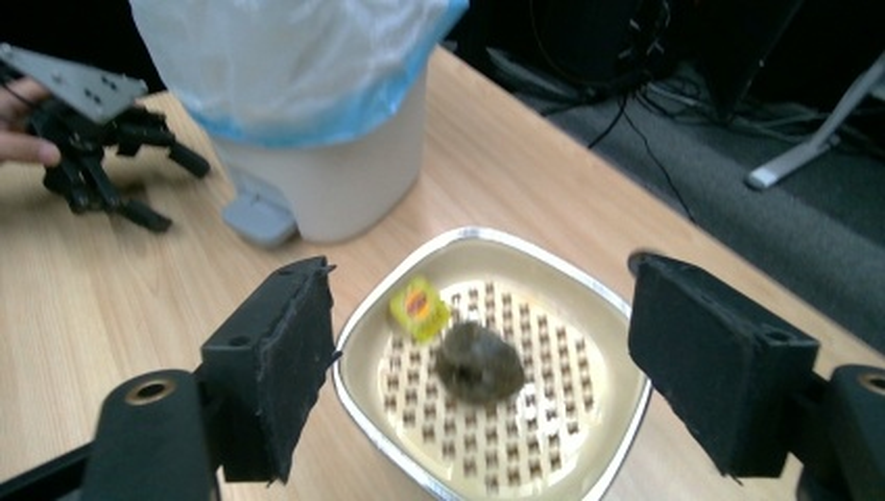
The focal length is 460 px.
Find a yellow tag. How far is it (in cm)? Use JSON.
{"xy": [420, 307], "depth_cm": 25.3}
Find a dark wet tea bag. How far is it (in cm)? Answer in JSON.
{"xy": [479, 360], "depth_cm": 24.2}
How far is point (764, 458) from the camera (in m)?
0.070
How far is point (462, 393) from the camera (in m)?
0.237
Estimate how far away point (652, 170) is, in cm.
157.3
